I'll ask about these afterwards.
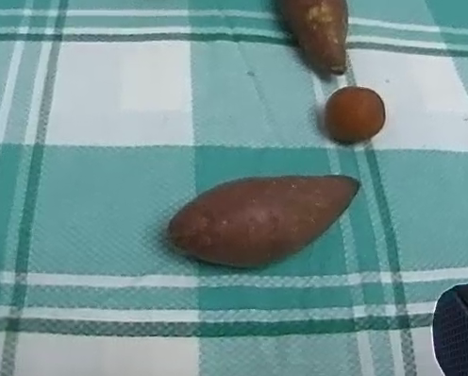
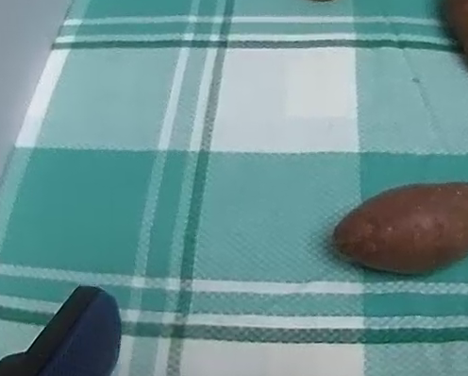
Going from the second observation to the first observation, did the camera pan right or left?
right
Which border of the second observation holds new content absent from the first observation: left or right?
left
